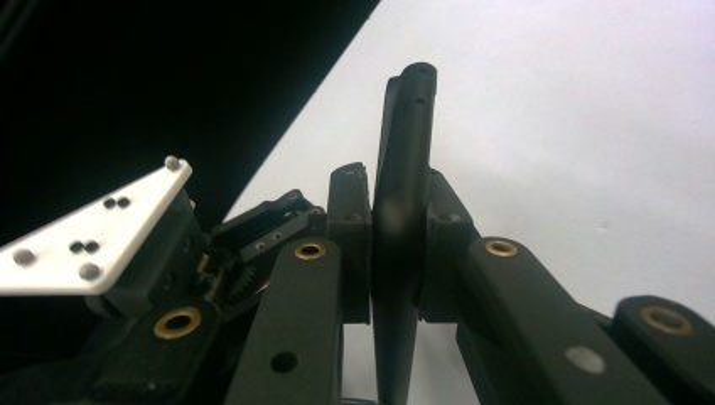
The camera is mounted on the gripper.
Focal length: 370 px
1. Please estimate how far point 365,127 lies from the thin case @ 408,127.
about 31.2 centimetres
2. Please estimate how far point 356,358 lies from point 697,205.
about 23.3 centimetres
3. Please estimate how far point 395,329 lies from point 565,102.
about 23.9 centimetres
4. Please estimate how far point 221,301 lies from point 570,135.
about 23.9 centimetres
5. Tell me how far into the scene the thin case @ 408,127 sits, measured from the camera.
about 10.1 centimetres
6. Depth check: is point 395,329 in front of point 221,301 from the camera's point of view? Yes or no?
yes
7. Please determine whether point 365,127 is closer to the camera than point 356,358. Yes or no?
no
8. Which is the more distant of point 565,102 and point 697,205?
point 565,102
